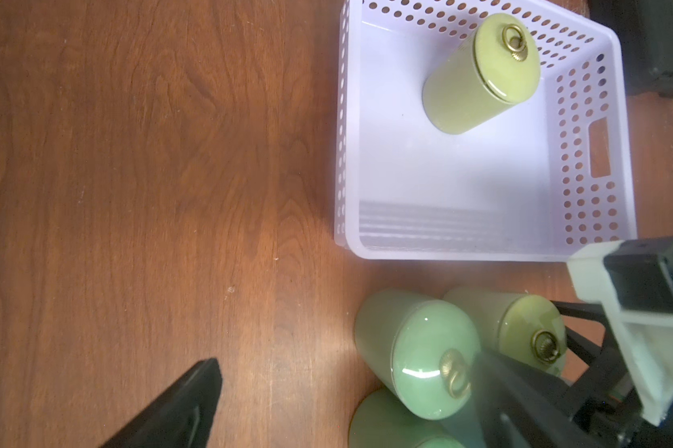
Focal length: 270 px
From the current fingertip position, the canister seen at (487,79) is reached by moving 12.6 cm to the right, 7.7 cm up and 20.7 cm forward.
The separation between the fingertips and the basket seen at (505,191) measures 33.1 cm.
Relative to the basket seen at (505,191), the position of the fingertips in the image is lower.
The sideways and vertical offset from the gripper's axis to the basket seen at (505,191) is 20.2 cm to the right and 4.8 cm down.
